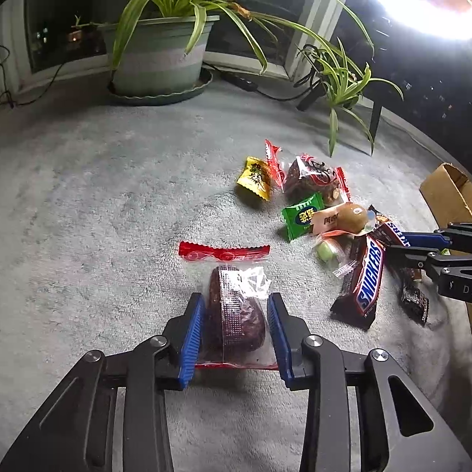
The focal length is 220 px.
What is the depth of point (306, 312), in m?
0.141
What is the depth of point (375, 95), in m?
0.223
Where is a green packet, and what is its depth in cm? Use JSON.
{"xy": [297, 215], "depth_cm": 16.5}
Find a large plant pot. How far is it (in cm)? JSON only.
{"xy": [154, 66], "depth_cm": 18.2}
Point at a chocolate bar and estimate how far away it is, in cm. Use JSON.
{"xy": [354, 307], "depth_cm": 13.8}
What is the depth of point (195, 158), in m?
0.190
